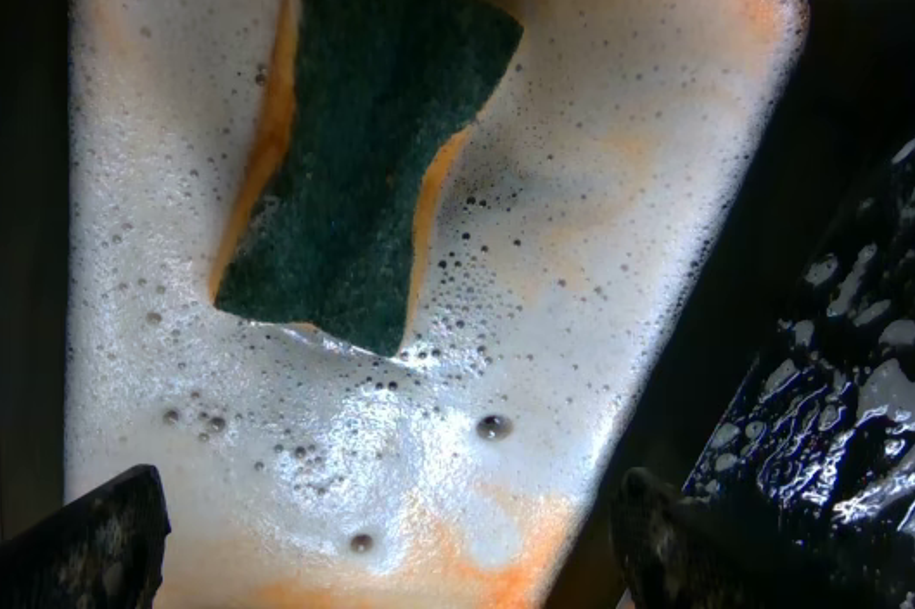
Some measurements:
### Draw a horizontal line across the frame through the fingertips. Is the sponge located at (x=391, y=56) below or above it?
above

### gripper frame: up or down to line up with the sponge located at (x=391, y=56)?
up

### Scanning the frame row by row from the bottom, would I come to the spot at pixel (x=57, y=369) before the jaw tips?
no

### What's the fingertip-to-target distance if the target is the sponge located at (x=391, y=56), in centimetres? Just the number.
9.1

